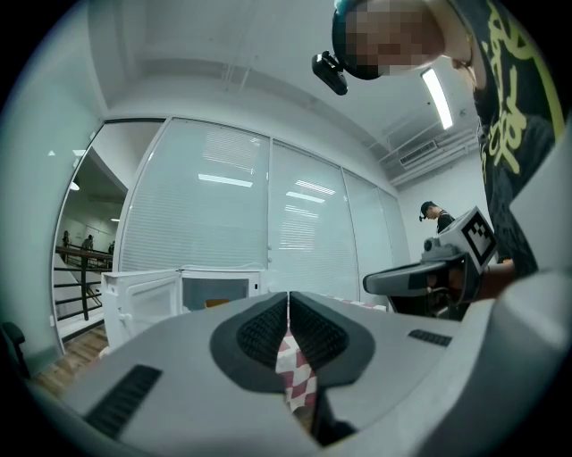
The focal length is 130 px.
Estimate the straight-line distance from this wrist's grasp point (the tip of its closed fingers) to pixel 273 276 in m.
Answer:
0.491

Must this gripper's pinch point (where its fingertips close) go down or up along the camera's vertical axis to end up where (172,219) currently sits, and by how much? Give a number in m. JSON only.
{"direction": "up", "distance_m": 0.115}

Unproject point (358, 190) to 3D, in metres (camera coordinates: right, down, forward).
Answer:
(1.090, -0.567, 1.855)

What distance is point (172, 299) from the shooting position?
1.137ft

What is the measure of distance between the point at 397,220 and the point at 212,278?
319.9 centimetres

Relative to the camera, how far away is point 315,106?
1754 millimetres

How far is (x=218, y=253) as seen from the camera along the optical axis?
2.834ft

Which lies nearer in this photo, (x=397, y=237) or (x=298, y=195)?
(x=298, y=195)

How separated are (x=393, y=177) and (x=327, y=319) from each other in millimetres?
3802

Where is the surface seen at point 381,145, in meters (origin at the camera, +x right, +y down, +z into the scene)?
(2.032, -1.771, 2.284)

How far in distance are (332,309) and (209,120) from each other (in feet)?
5.561

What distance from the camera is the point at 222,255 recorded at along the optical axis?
0.873m

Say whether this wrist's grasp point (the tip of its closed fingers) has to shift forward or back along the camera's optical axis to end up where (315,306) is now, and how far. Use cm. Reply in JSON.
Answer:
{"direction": "back", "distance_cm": 2.5}

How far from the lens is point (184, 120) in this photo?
3.073 ft

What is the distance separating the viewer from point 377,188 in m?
2.201

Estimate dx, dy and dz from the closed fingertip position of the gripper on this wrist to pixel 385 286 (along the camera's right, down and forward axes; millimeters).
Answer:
(95, 7, 6)

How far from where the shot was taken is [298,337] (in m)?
0.092

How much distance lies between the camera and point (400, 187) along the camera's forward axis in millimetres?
2643

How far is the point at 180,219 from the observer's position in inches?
31.26

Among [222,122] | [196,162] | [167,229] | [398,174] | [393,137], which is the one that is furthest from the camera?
[398,174]

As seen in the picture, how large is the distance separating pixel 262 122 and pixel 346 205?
1.434 meters

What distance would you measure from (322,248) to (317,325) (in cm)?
124.7

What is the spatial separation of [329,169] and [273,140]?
2.597ft

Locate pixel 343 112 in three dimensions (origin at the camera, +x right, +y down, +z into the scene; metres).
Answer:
(0.976, -1.977, 1.790)

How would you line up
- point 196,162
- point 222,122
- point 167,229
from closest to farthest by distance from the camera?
point 167,229 < point 196,162 < point 222,122

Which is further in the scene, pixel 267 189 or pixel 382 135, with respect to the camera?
pixel 382 135

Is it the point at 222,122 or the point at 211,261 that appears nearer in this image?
the point at 211,261
